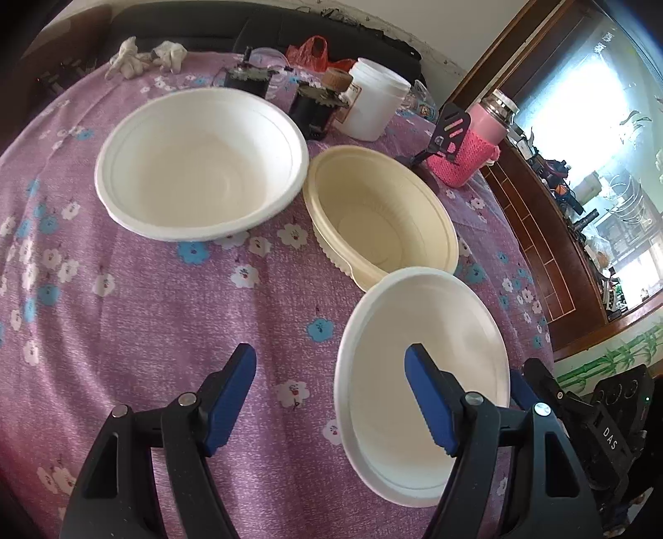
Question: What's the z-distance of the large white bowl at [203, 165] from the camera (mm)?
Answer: 181 mm

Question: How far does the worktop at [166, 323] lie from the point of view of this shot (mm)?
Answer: 131 mm

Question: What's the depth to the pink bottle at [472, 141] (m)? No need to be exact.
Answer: 0.29 m

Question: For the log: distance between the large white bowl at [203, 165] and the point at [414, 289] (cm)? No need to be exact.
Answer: 19 cm

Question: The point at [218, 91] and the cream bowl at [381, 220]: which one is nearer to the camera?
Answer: the point at [218, 91]

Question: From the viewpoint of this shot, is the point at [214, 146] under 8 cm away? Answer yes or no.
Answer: no

